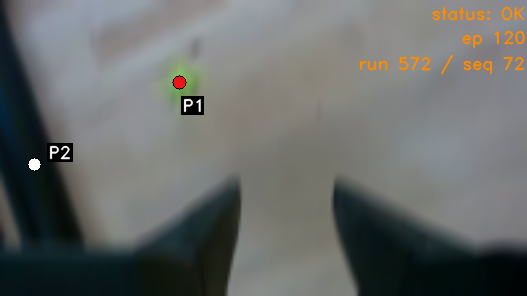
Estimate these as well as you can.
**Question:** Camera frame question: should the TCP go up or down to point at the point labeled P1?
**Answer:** up

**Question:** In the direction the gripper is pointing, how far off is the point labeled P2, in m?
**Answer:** 0.058 metres

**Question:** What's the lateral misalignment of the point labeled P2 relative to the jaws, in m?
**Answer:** left 0.158 metres

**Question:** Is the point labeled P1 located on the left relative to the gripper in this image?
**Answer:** yes

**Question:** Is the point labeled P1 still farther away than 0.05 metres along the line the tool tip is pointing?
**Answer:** yes

